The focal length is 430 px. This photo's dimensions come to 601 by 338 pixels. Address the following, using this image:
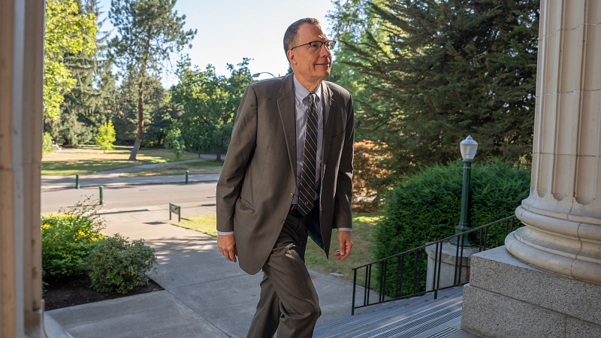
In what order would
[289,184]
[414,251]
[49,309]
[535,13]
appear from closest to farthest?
[289,184] < [49,309] < [414,251] < [535,13]

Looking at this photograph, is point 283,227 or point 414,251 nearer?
point 283,227

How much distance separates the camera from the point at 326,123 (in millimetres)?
2857

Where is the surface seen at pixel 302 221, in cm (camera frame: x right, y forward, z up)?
(1, 282, -34)

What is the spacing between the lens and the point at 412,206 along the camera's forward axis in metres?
7.23

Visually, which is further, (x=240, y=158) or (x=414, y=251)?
(x=414, y=251)

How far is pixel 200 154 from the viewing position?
55.8m

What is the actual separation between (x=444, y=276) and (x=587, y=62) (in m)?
4.31

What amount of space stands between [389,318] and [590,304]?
2.26 metres

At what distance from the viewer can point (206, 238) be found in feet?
37.1

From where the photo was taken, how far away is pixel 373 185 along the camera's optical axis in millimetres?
12859

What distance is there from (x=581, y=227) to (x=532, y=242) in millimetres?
408

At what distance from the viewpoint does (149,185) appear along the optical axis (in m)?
25.1

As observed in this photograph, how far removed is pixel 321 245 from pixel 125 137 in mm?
63908

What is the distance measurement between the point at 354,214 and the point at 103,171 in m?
23.1

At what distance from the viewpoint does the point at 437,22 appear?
11516 millimetres

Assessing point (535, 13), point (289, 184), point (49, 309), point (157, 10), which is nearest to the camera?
point (289, 184)

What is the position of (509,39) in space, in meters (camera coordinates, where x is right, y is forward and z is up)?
(5.10, 10.59, 3.16)

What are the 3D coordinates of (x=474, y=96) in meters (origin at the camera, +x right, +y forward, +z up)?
(4.46, 11.12, 1.86)

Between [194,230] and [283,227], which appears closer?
[283,227]

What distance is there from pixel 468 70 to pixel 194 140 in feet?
110

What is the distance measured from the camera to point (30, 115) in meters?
1.11

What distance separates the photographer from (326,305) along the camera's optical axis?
22.0 ft
